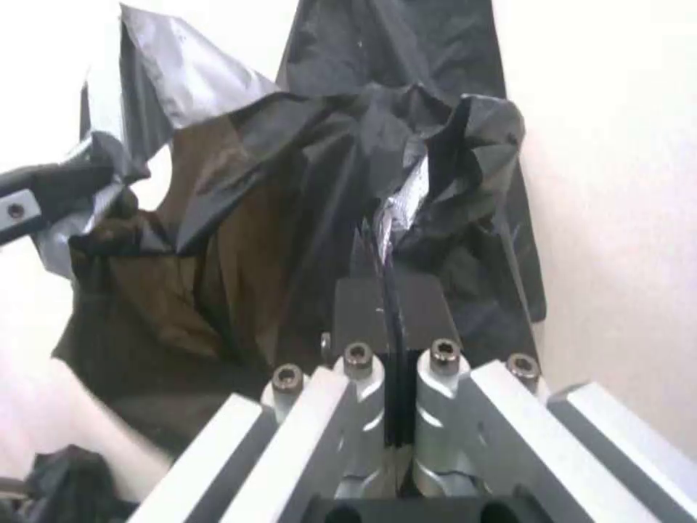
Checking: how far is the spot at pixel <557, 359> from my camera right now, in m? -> Somewhere near 0.434 m.
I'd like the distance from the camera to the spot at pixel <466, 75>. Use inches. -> The camera is 14.2 in from the spot at pixel <466, 75>.
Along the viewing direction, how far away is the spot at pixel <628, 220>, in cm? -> That's 35.8 cm.
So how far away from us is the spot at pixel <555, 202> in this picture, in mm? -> Approximately 375 mm.
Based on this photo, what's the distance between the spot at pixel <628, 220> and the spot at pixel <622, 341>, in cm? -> The distance is about 11.1 cm.
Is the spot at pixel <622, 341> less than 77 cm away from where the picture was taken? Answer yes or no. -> Yes.
